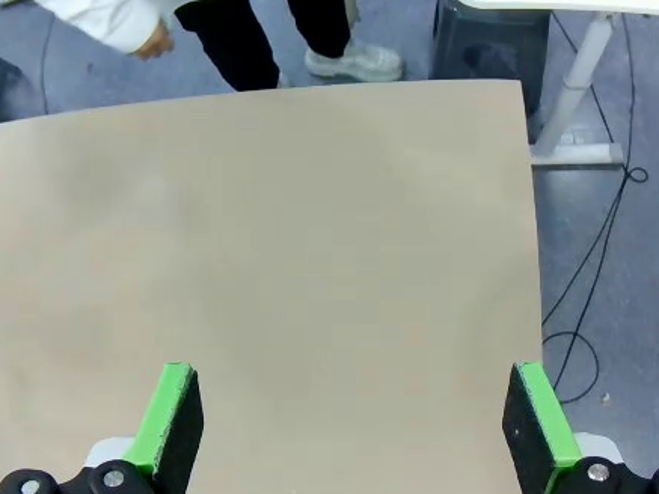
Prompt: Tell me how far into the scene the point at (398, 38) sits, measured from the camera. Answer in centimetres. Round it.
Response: 168

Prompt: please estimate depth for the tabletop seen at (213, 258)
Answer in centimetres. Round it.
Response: 65

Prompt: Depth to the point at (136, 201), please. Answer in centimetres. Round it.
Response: 69

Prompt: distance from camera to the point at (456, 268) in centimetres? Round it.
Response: 60

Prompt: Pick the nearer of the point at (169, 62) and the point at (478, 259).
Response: point at (478, 259)

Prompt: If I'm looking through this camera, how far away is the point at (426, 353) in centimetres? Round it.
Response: 58

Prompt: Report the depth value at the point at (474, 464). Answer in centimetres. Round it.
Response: 55

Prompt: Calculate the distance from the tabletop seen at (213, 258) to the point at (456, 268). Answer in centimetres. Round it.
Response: 29

